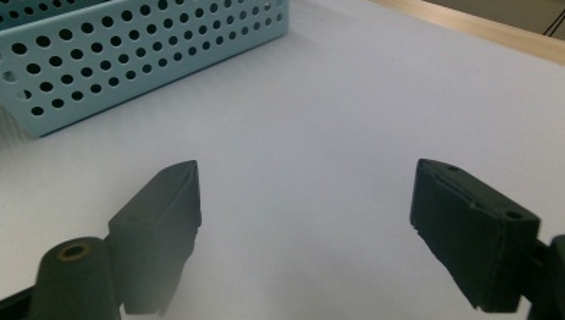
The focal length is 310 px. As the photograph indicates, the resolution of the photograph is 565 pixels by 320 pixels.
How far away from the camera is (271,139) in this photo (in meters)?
0.24

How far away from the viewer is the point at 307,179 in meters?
0.21

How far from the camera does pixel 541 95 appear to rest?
258mm

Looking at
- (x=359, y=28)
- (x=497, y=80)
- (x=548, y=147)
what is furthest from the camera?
(x=359, y=28)

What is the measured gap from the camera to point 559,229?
0.583 ft

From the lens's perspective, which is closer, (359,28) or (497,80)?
(497,80)

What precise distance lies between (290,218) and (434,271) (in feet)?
0.27

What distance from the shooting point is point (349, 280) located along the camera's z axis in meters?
0.17

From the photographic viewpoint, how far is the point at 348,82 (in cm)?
28.6

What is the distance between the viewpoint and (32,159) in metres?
0.24

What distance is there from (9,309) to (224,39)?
285 millimetres

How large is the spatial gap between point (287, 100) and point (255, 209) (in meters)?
0.11

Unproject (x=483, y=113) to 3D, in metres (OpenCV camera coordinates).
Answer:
(0.159, -0.037, 0.248)

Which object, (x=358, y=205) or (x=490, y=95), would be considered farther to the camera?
(x=490, y=95)

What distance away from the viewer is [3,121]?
272 mm

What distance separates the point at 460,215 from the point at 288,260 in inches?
4.43

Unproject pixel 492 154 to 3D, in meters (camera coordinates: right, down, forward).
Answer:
(0.146, -0.003, 0.218)

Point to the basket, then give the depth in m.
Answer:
(118, 67), 0.257 m
